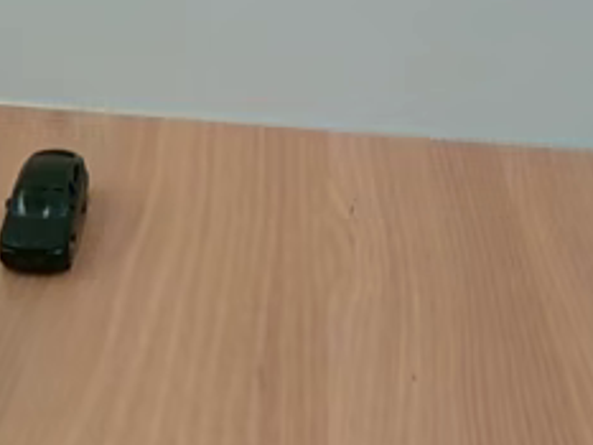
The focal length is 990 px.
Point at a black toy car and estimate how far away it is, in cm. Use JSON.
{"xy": [49, 197], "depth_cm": 38.4}
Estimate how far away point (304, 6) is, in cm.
45.5
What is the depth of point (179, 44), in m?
0.468
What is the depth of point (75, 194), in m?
0.391
